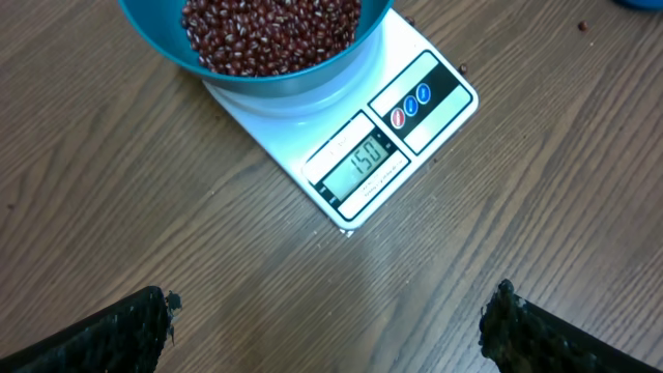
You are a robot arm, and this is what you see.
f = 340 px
**Question:** checking depth order, the spot at (146, 175) or the spot at (248, 38) nearer the camera?
a) the spot at (248, 38)
b) the spot at (146, 175)
**Answer:** a

**Question:** which is deeper the spot at (119, 343) or the spot at (580, 204)
a) the spot at (119, 343)
b) the spot at (580, 204)
**Answer:** b

**Question:** What depth does the camera see the spot at (537, 175) at?
a) 0.057 m
b) 0.271 m
c) 0.125 m
**Answer:** b

**Question:** How much distance separates the camera from the spot at (26, 177)?
a) 0.384 m
b) 0.271 m
**Answer:** b

**Question:** Looking at this photo, what's the depth of the spot at (536, 160)?
a) 0.273 m
b) 0.164 m
**Answer:** a

**Question:** How long would a straight line from the spot at (26, 177) to the spot at (248, 38) be?
a) 0.217 m
b) 0.145 m
**Answer:** a

**Question:** Tell me how far it is between the spot at (536, 160) and the spot at (580, 204).
a) 0.019 m
b) 0.030 m
c) 0.049 m
d) 0.012 m
**Answer:** c

